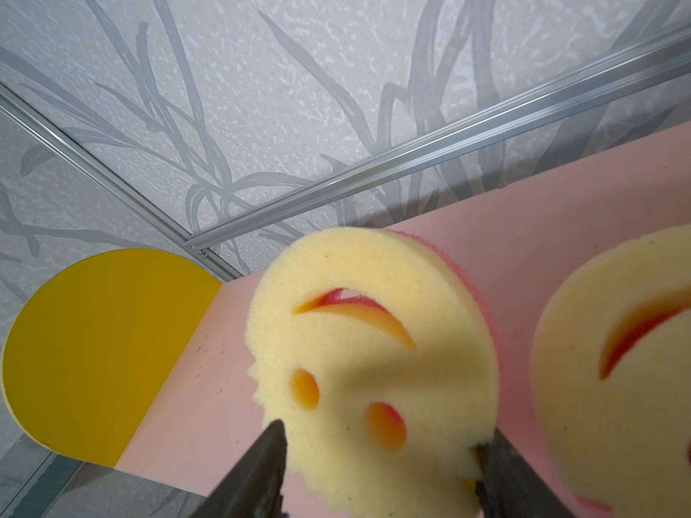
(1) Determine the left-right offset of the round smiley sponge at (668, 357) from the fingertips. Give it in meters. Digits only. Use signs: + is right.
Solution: +0.081
